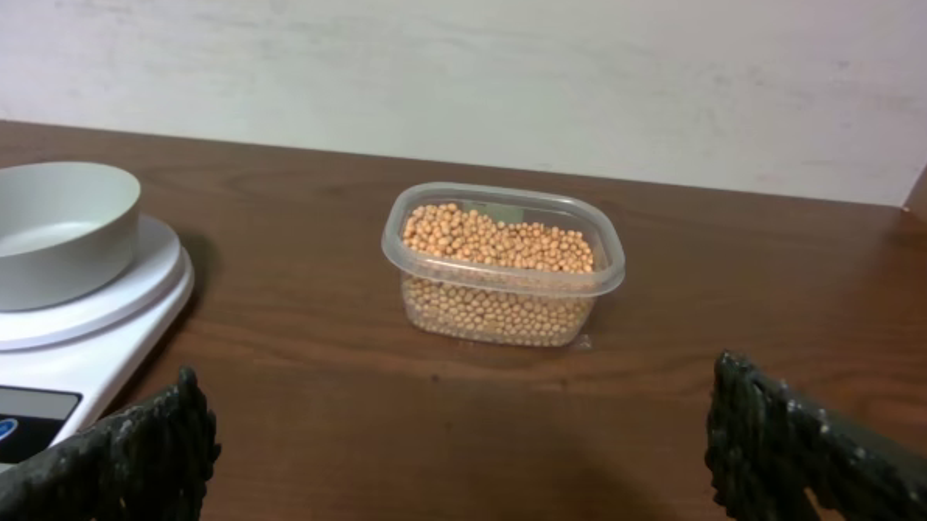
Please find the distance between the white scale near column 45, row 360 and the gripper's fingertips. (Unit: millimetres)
The white scale near column 45, row 360 sits 289 millimetres from the gripper's fingertips.

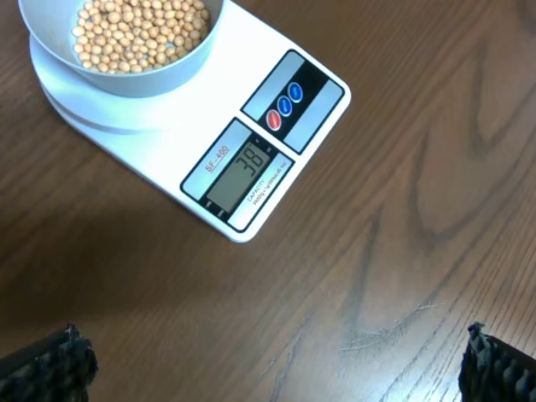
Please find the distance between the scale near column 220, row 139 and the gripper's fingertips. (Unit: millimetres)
The scale near column 220, row 139 sits 210 millimetres from the gripper's fingertips.

